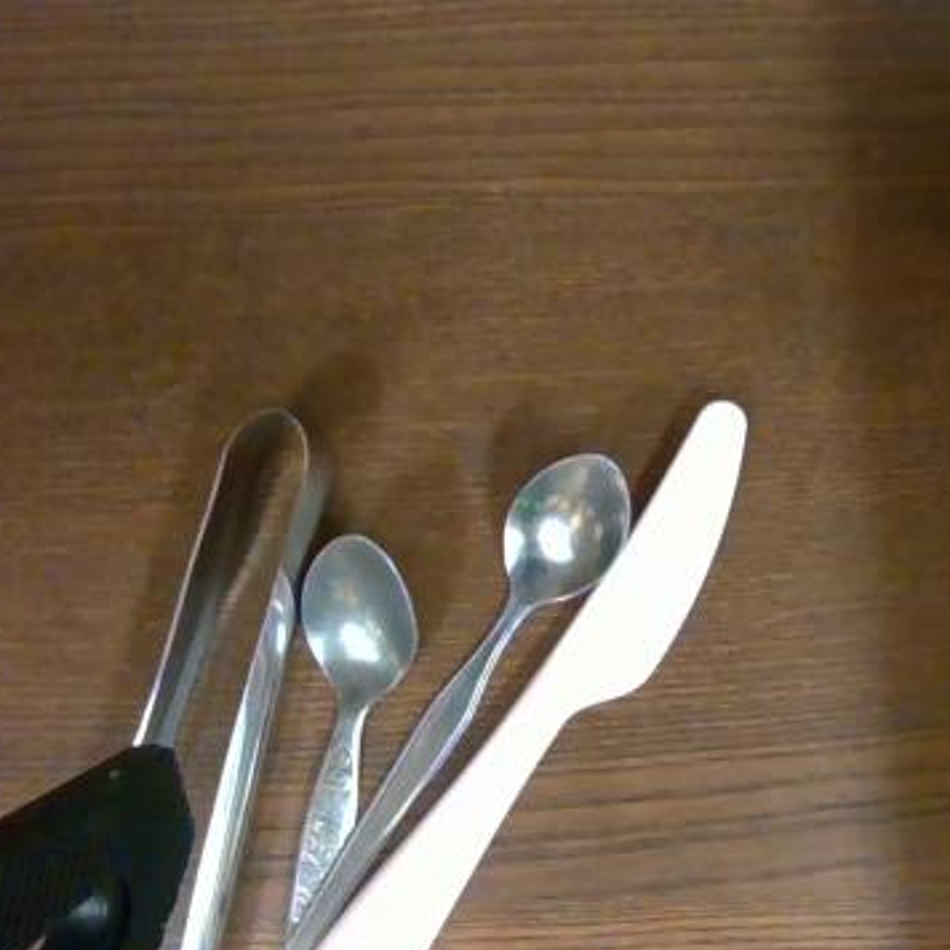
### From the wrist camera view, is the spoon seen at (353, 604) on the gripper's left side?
yes

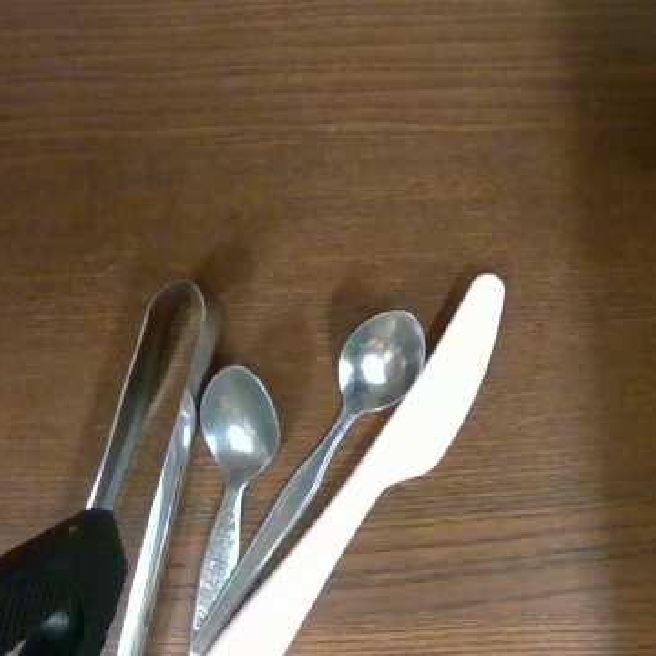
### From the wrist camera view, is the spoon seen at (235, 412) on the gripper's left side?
yes

